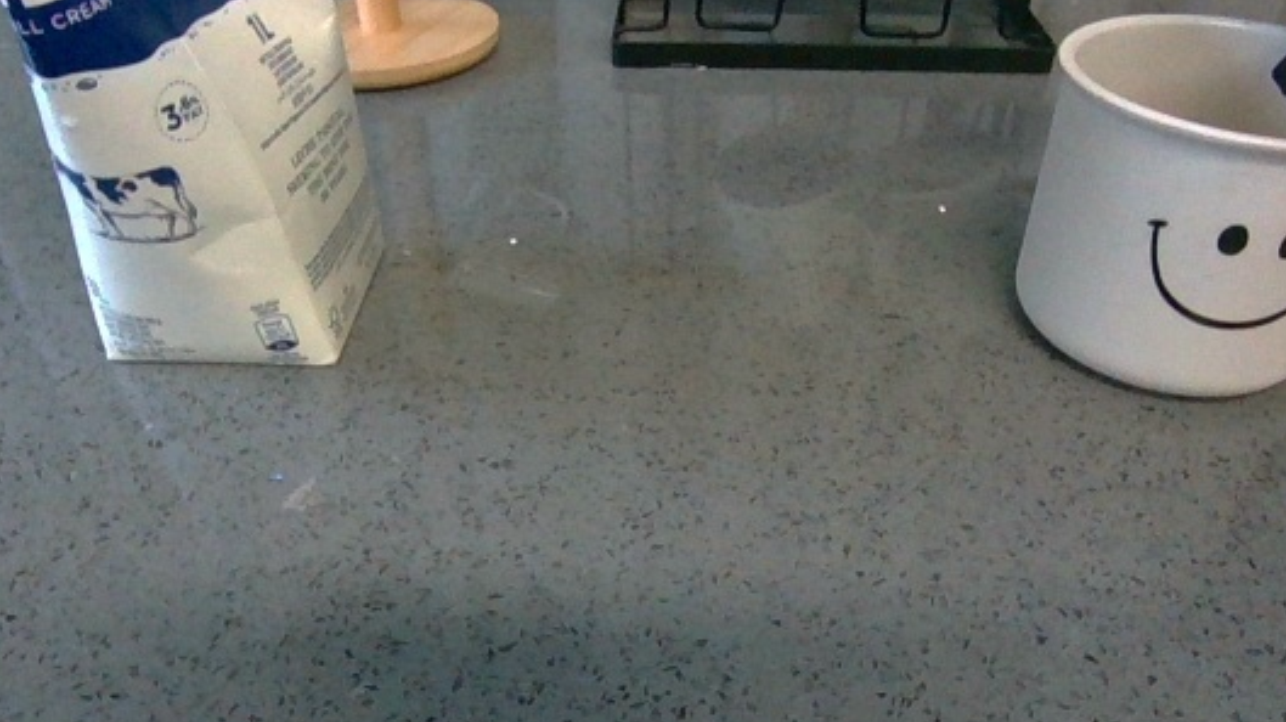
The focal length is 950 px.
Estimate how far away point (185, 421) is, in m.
0.280
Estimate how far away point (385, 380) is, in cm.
29.5
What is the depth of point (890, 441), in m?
0.270
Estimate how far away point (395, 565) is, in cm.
23.6
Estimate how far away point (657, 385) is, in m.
0.292
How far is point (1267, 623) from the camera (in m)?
0.220
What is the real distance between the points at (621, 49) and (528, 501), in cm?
32.3
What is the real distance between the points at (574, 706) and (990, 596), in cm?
10.2
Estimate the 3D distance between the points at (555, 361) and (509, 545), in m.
0.075
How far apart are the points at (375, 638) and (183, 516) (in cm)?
6.9
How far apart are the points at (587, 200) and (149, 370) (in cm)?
17.6
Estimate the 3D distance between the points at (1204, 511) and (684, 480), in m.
0.136
